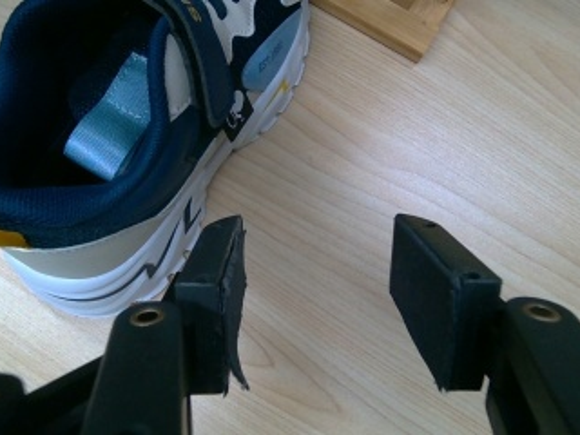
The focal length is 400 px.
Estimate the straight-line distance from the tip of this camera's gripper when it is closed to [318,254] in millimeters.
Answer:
98

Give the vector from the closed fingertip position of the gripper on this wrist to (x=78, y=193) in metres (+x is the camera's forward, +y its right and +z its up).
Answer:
(0.007, -0.072, 0.014)

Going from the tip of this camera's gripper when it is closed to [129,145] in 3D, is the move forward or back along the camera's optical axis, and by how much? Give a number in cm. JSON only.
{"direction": "forward", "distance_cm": 3.9}

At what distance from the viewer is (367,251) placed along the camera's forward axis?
21.1cm

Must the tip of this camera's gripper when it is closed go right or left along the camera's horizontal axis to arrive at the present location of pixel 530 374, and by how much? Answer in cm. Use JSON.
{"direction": "right", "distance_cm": 2.8}

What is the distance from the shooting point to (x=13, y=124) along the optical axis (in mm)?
138

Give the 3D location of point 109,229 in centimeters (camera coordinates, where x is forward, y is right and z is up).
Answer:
(13.4, -6.2, -0.4)

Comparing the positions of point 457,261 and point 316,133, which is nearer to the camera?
point 457,261

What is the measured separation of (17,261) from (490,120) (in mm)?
247

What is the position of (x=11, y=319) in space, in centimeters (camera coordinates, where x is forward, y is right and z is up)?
(19.5, -14.0, -5.2)

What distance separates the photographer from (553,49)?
0.24m

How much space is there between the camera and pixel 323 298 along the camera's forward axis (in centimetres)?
20.6

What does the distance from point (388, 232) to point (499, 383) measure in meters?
0.15

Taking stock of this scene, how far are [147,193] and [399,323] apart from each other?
14.1cm

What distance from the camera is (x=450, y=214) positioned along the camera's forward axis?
0.712 feet

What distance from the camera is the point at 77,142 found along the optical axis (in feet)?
0.48

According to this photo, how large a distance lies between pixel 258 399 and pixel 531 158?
200mm

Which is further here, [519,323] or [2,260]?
[2,260]

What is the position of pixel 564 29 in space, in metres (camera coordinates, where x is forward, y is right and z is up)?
(0.243, 0.169, 0.116)

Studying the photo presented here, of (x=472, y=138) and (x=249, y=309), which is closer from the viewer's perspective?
(x=249, y=309)

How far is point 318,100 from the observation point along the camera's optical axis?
226 mm

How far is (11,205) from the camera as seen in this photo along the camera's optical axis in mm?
105

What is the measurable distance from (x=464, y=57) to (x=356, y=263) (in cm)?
14.2

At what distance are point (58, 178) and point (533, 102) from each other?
0.828 ft

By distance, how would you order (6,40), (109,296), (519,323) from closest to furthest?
(519,323)
(6,40)
(109,296)

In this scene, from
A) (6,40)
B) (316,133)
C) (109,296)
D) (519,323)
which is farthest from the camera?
(316,133)

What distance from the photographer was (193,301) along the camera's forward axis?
0.07m
